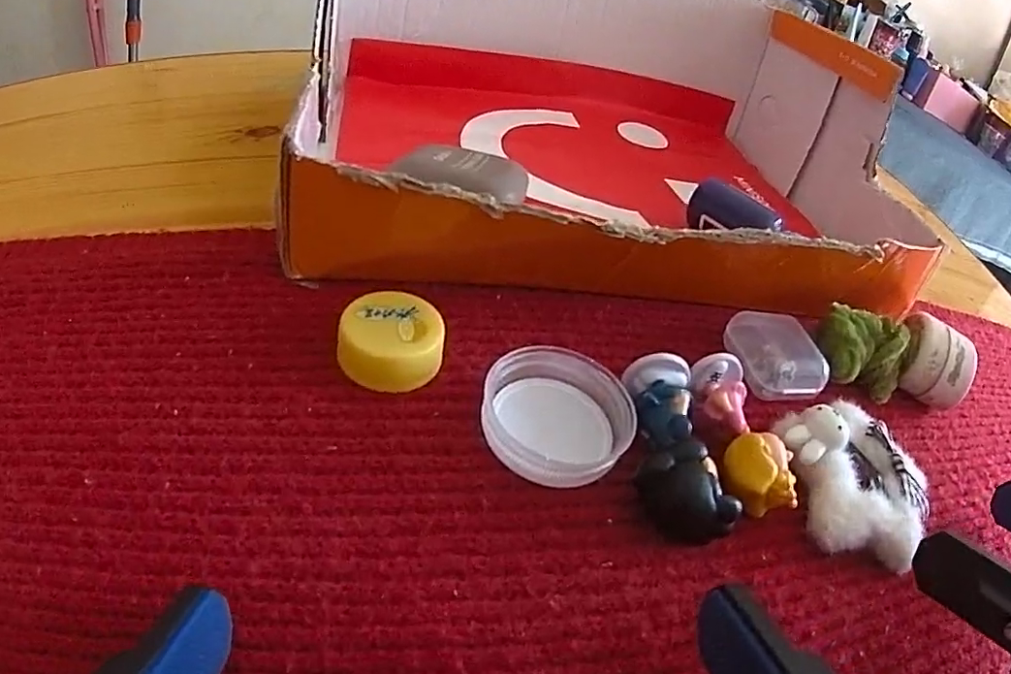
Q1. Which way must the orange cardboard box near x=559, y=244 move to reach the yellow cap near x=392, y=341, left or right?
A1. Left.

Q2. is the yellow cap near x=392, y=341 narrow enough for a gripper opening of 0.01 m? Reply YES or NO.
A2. NO.

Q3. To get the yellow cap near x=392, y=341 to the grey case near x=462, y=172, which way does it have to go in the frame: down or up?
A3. Up.

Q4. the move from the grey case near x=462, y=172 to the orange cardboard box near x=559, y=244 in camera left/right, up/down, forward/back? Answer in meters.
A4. 0.03 m right, 0.03 m down, 0.03 m back.

